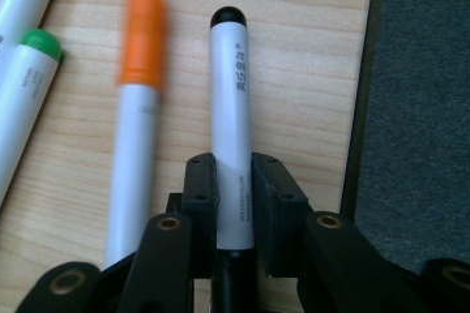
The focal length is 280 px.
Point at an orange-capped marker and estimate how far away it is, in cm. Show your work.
Pixel: (136, 111)
Edges: (115, 132), (155, 135)
Apparent size = √((155 − 115)² + (135 − 132)²) = 40 px
Actual size ≈ 1.5 cm
Depth = focal length × actual size / apparent size = 280 × 1.5 / 40 = 10.5 cm
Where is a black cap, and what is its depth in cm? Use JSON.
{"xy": [229, 16], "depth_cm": 9.0}
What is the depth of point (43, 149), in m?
0.12
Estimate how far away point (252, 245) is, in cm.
8.3
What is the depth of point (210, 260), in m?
0.07
